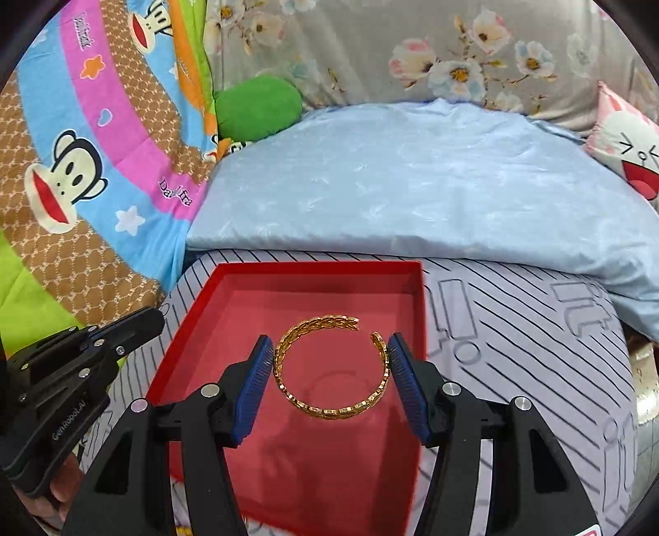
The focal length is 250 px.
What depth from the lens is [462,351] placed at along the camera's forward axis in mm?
209

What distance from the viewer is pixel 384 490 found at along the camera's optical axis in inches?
5.50

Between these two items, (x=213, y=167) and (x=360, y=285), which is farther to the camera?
(x=213, y=167)

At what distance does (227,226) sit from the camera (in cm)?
37.7

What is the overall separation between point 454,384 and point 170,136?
69.2 centimetres

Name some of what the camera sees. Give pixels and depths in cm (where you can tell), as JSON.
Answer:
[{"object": "red tray", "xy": [313, 268], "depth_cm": 26.9}, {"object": "striped bed cover", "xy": [515, 330], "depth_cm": 20.6}, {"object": "pale blue quilt", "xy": [412, 177], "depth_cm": 38.3}, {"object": "gold bangle", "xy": [332, 369]}]

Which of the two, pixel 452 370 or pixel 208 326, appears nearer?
pixel 452 370

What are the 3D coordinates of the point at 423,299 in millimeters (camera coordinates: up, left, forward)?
(-18, -76, 202)

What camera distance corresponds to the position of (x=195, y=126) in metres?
0.56

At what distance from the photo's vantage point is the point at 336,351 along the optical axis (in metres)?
0.24

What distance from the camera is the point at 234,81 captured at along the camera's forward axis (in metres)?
0.74

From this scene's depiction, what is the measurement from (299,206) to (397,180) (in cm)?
16.4

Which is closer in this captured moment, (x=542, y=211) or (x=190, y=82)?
(x=542, y=211)

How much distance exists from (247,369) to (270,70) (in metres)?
1.12

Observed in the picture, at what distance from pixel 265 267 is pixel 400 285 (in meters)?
0.15

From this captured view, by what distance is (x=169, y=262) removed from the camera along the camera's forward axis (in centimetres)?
38.0

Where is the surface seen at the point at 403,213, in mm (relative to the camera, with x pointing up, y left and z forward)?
(85, -95, 320)

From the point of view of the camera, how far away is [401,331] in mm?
238
